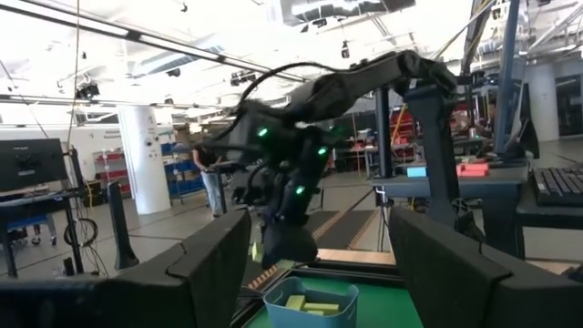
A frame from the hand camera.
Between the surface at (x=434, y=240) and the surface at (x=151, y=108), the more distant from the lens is the surface at (x=151, y=108).
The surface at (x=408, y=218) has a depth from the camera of 9.3cm.
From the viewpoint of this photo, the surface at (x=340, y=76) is 37.6cm away.
